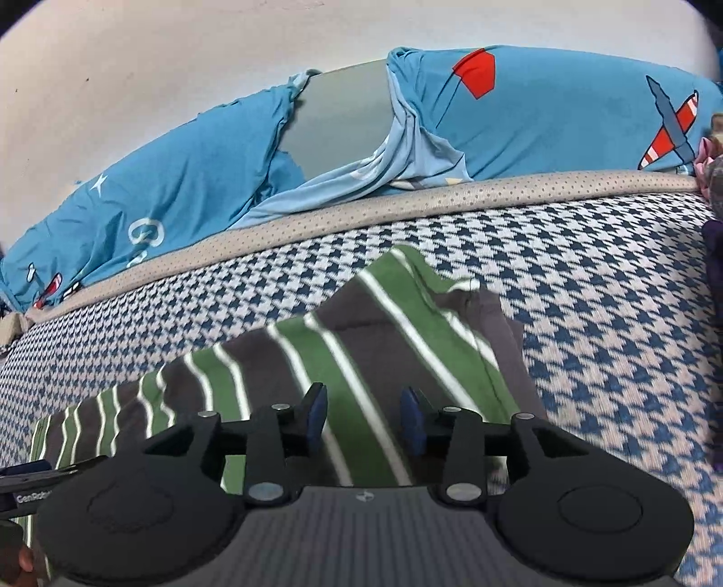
Check: the spot at column 117, row 112 nearer than 140 mm to camera? (Y/N) -> N
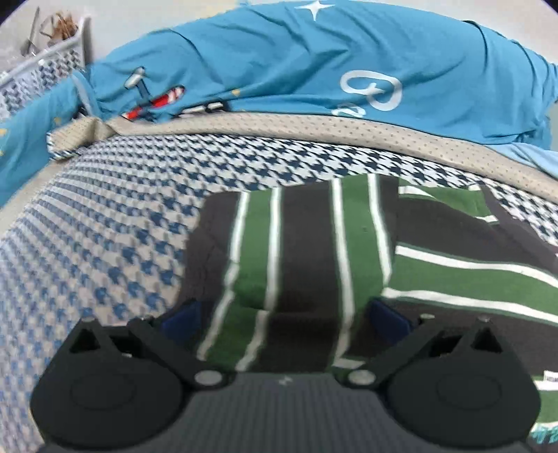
Check: the spot at column 438, row 248 nearer than 270 mm to camera? (Y/N) -> Y
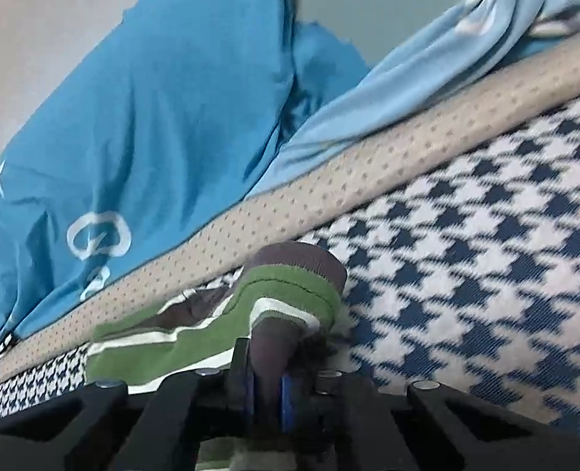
Check: the spot at column 84, row 141 nearer than 600 mm to camera? (Y/N) -> Y
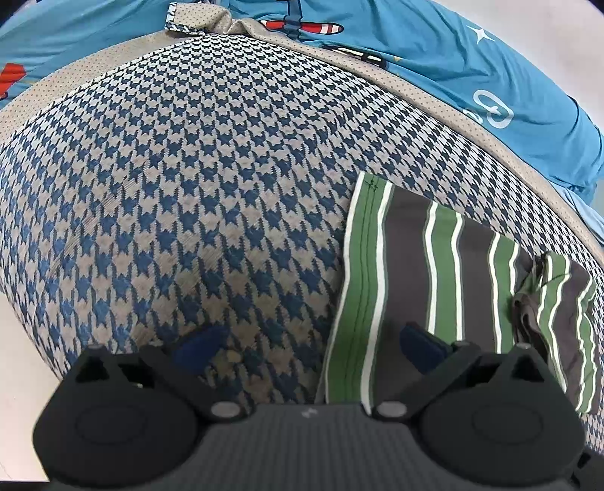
Check: the spot at column 98, row 221 nearer than 90 mm to camera? (Y/N) -> N
